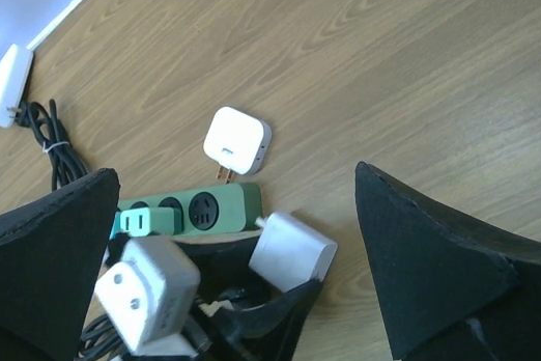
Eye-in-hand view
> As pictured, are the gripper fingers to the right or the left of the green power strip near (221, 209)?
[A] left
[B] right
B
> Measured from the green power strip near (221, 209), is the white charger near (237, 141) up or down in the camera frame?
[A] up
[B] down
A
